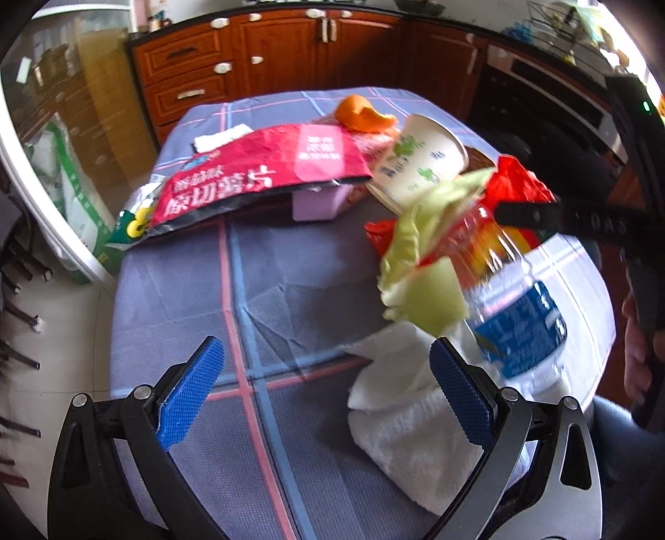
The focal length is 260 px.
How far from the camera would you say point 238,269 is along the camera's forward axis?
0.19 metres

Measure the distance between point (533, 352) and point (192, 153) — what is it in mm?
427

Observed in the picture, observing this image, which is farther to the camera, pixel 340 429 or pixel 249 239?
pixel 249 239

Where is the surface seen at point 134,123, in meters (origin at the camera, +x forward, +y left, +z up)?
(0.743, 0.825, 0.638)

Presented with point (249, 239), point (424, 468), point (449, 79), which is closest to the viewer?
point (424, 468)

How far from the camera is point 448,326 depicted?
14.4cm

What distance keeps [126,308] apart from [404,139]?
0.888ft

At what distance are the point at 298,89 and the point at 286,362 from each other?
117.7 centimetres

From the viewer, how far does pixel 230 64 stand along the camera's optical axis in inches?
29.70

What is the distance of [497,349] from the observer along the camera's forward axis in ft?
0.46

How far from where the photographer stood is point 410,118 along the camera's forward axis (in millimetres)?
181

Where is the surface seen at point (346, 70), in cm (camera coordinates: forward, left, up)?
(90.4, -9.7, 90.7)

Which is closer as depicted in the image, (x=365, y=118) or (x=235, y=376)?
(x=235, y=376)

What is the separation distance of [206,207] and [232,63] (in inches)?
41.14

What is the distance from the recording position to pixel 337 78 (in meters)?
0.93

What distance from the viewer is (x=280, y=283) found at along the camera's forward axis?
0.601 ft

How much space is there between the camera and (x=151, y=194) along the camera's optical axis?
241mm
